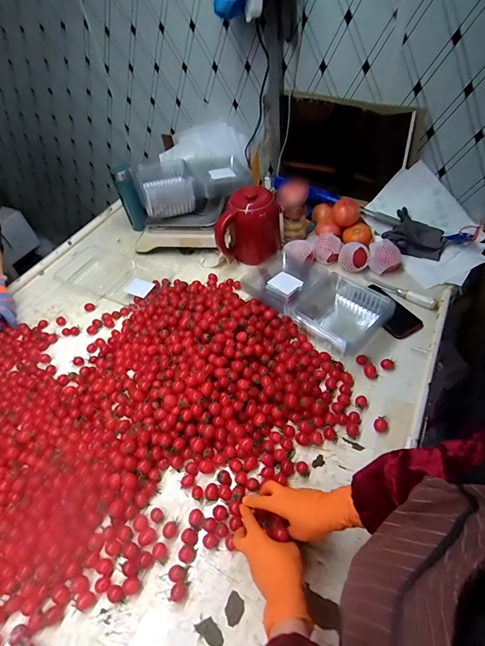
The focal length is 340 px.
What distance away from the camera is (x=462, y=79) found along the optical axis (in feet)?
2.90

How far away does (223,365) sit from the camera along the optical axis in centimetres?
73.2

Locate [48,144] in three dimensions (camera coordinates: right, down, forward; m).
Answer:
(-0.964, -0.889, 1.702)

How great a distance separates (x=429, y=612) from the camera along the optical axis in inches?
8.05

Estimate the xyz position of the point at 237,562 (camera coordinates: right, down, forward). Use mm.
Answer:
(-8, 389, 555)

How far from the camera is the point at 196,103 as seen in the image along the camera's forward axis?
1.19 meters

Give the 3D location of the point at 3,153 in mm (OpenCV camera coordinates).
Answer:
(-1331, -945, 1909)

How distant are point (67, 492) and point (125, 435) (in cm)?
13.7

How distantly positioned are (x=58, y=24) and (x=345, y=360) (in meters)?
1.55

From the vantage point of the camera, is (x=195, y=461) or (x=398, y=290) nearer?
(x=195, y=461)

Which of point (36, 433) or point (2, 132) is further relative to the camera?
point (2, 132)

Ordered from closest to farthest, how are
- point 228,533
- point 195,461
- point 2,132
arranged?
1. point 228,533
2. point 195,461
3. point 2,132

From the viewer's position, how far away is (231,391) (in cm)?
70.9

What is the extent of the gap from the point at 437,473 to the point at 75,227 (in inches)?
86.80

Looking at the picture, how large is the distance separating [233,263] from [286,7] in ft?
2.27

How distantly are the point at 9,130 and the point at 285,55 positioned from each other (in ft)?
5.04

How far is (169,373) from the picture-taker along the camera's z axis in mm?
740

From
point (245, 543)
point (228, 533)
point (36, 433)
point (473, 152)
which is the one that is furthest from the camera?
point (473, 152)

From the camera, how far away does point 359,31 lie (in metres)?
0.87

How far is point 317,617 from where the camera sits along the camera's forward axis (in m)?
0.50

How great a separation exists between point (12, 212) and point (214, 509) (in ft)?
7.53

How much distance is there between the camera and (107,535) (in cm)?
59.0

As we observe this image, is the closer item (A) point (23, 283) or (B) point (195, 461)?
(B) point (195, 461)
